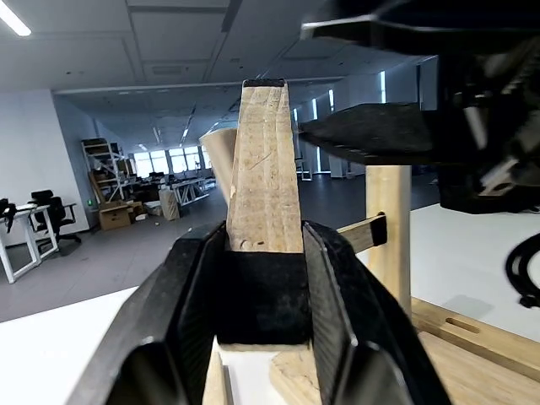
The crossbar at x=365, y=232 — depth?
=> 0.226 m
If you measured from the camera, how much farther would the spot at x=293, y=362 be than the spot at x=337, y=248?
=> 0.169 m
Compute the norm of the vector from the crossbar at x=365, y=232 to the spot at x=256, y=219.
=> 0.161 m
What's the depth of the spot at x=519, y=70 in this frame?
=> 0.084 m
farther from camera: the spot at x=338, y=245 or the spot at x=256, y=219?
=> the spot at x=256, y=219
Which one is less deep in the scene, the spot at x=273, y=106 or the spot at x=235, y=344?
=> the spot at x=235, y=344
